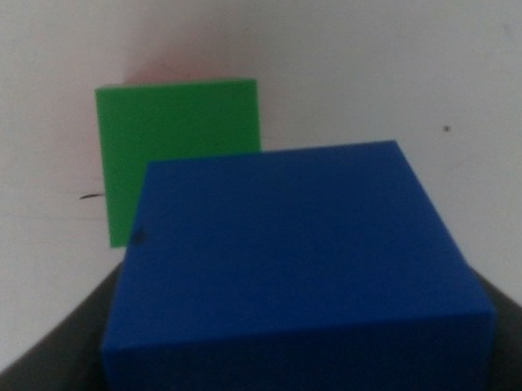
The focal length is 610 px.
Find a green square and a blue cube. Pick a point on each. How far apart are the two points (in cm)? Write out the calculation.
Green square: pixel (180, 120), depth ≈ 19.5 cm
Blue cube: pixel (297, 289), depth ≈ 9.1 cm
Offset across the image ≈ 4.6 cm
Depth offset = 19.5 − 9.1 = 10.4 cm
Total distance = √(offset across the image² + depth offset²) = √(4.6² + 10.4²) = 11.4 cm
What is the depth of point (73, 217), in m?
0.272
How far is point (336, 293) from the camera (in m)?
0.091
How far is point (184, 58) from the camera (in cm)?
27.8
